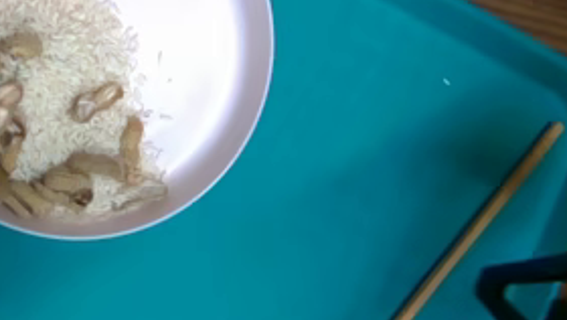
Can you tell how far pixel (156, 3) is from the camera? Answer: 322 mm.
Now find how far pixel (428, 258) is from pixel (156, 3). Answer: 217 mm.
Looking at this photo, what's the depth of pixel (1, 177)? Answer: 288 mm.
